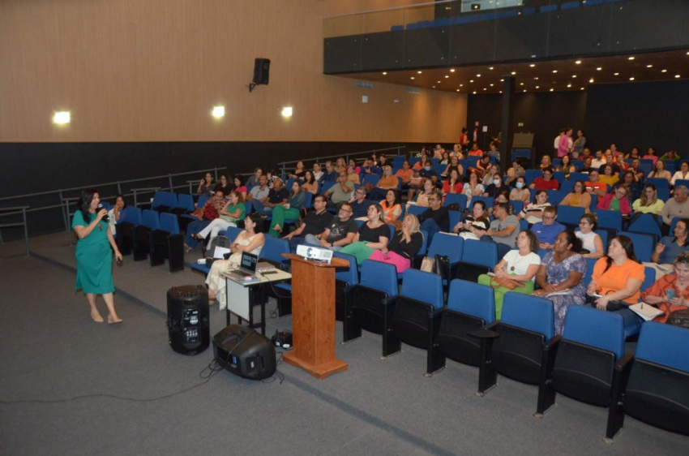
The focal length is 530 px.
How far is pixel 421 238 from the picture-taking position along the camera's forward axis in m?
6.02

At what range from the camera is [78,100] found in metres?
10.7

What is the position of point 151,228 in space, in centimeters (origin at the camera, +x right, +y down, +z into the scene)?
(-286, 1, 791)

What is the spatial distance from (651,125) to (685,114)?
36.1 inches

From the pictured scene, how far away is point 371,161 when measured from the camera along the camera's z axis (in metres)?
14.5

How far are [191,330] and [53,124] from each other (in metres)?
7.66

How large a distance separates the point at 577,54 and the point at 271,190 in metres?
7.00

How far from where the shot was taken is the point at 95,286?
560 cm

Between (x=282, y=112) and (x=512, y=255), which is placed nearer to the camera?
(x=512, y=255)

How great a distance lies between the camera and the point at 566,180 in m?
10.7

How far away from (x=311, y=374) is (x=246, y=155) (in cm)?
1018

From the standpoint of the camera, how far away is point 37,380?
14.5ft

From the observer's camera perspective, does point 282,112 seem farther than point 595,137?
No

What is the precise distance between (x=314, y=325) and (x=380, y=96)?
47.2 feet

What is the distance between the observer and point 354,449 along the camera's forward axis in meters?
3.42

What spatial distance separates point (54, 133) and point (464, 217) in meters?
8.19

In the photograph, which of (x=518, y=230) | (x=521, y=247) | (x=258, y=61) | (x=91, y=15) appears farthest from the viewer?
(x=258, y=61)

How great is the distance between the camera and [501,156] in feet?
46.6

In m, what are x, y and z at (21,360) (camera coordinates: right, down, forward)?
(-2.92, 1.20, 4.81)

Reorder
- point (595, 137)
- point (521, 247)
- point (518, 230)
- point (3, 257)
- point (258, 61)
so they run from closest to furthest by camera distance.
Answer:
point (521, 247) → point (518, 230) → point (3, 257) → point (258, 61) → point (595, 137)

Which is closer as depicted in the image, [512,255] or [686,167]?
[512,255]

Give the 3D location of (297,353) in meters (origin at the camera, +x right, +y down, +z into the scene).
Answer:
(-0.40, 1.08, 4.59)

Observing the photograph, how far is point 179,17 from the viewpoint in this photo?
1198 centimetres
